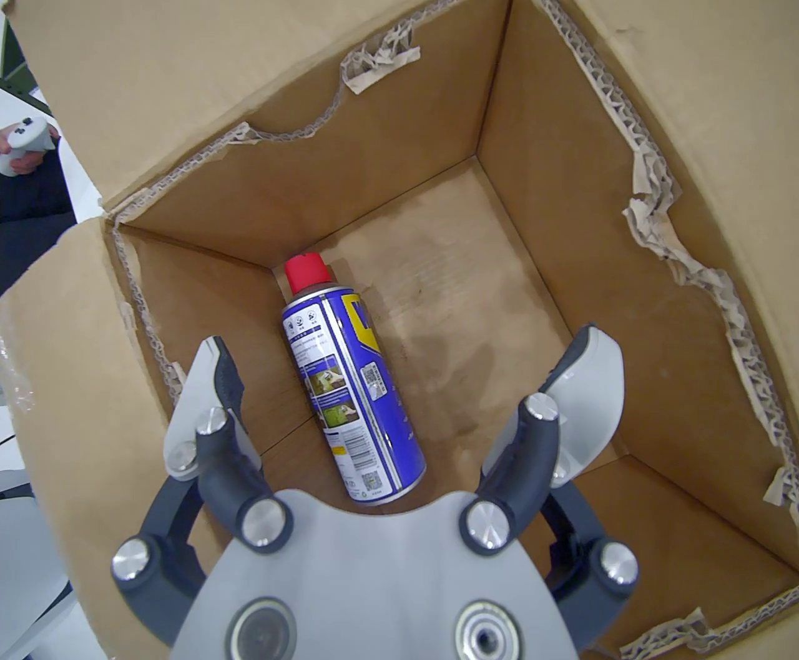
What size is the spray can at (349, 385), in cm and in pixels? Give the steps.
Physical size ≈ 19.5 cm
Endpoints: (298, 255), (394, 499)
Size in the image = √((394 − 298)² + (499 − 255)²) = 262 px
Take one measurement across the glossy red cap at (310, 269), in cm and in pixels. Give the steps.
Physical size ≈ 3.2 cm
Endpoints: (287, 278), (325, 264)
Size in the image = √((325 − 287)² + (278 − 264)²) = 40 px
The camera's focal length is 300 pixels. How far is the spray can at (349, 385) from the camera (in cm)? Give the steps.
Depth = focal length × physical size ÷ size in the image = 300 × 19.5 ÷ 262 = 22.3 cm
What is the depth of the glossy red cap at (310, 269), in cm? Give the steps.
Depth = focal length × physical size ÷ size in the image = 300 × 3.2 ÷ 40 = 24.0 cm
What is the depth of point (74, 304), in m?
0.136
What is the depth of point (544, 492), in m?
0.069
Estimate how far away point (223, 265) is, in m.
0.216
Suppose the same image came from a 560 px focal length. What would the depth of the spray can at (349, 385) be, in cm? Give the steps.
Depth = focal length × physical size ÷ size in the image = 560 × 19.5 ÷ 262 = 41.7 cm
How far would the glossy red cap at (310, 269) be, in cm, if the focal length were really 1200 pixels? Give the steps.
Depth = focal length × physical size ÷ size in the image = 1200 × 3.2 ÷ 40 = 96.0 cm
